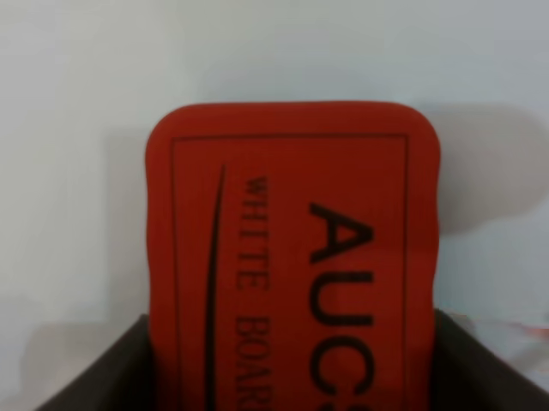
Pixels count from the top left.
> Depth to point (108, 392), please.
approximately 8.3 centimeters
> Of point (39, 350) and point (211, 128), which one is farther from the camera?
point (39, 350)
> Does the camera see point (239, 260) from a shorter distance than point (220, 38)? Reply YES or NO.
YES
> What distance is point (422, 235) from the camera at?
approximately 9.3 centimeters
> Is the separation between point (208, 123) and the camera under 4 centimeters? Reply YES or NO.
NO
